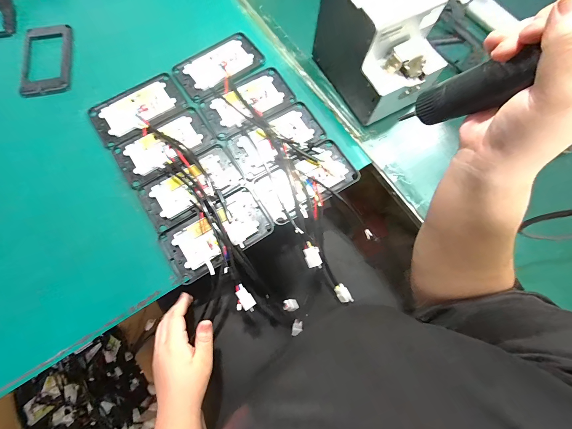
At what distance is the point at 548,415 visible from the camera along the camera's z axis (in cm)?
16.6

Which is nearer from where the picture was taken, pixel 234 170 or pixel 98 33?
pixel 234 170

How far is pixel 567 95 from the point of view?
16.0cm

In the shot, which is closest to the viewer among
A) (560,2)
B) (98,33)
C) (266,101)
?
(560,2)

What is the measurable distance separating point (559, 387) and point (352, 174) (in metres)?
0.32

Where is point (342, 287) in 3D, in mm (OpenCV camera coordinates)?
(93, 123, 441)

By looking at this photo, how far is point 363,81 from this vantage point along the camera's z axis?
1.369ft

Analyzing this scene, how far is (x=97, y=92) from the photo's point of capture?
0.48 metres

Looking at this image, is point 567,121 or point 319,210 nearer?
point 567,121

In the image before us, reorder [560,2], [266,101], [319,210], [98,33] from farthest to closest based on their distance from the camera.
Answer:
[98,33]
[266,101]
[319,210]
[560,2]

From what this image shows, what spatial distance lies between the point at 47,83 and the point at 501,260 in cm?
71.8

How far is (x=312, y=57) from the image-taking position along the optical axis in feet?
1.67

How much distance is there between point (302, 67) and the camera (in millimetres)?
499

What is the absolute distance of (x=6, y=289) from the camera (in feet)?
1.40

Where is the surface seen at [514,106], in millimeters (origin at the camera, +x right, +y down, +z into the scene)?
(152, -72, 182)

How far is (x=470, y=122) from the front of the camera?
0.23 metres

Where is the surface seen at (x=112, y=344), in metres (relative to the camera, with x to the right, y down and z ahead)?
(-0.540, 0.405, 0.795)

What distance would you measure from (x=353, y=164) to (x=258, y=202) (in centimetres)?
16.8

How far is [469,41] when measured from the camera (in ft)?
1.73

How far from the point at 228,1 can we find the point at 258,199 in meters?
0.44

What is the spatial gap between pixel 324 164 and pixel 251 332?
31.2 cm

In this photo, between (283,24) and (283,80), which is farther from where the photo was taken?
(283,24)

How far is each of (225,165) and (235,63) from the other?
20.2cm
